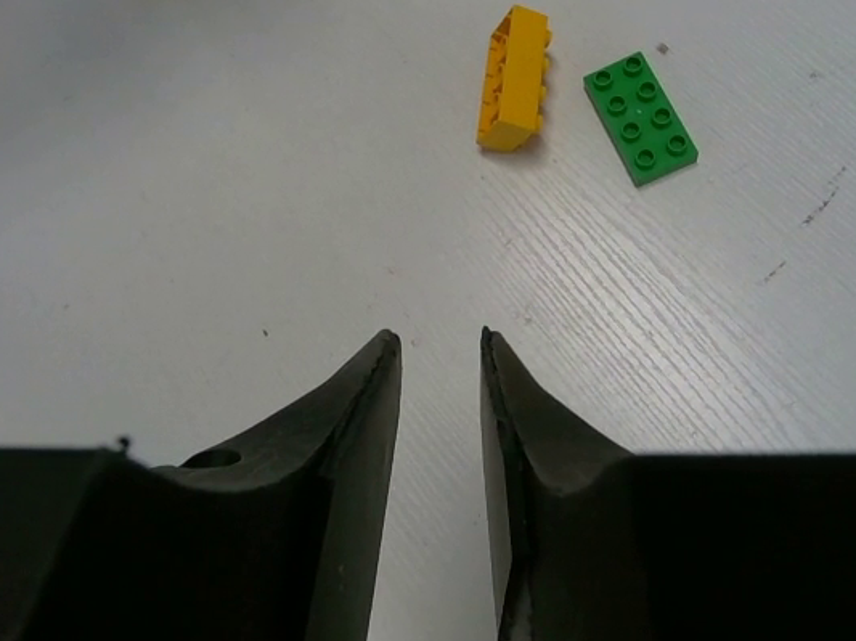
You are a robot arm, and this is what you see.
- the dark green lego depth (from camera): 30.6 centimetres
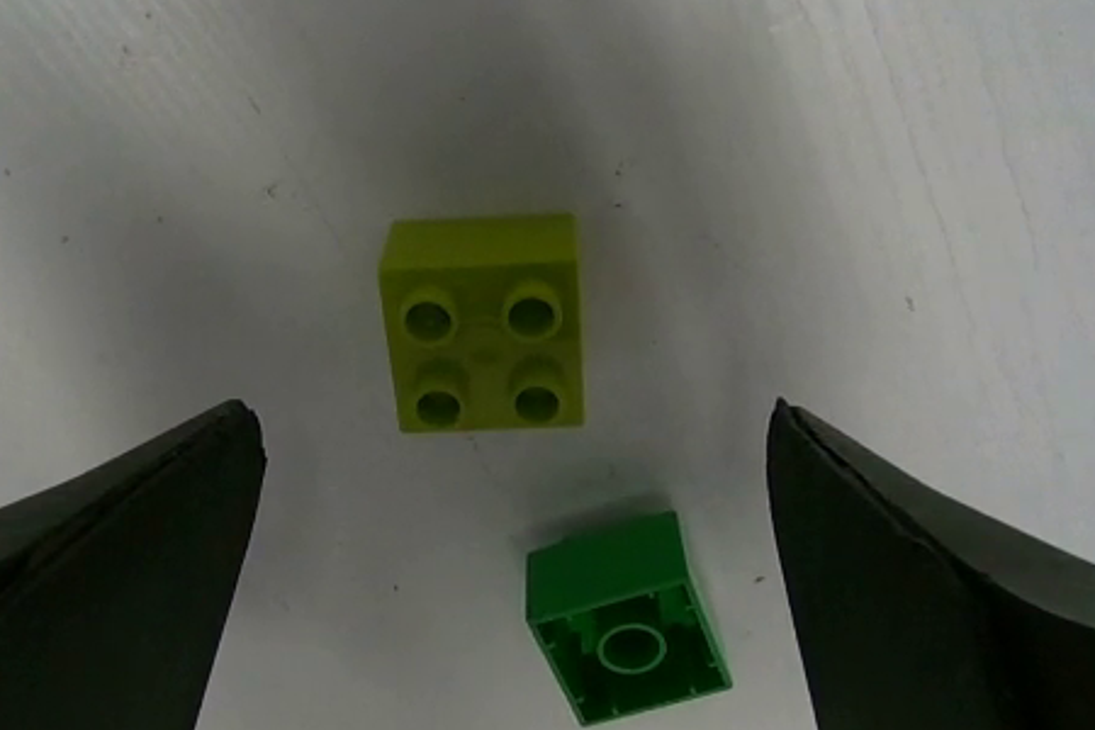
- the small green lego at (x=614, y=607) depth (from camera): 18.4 centimetres
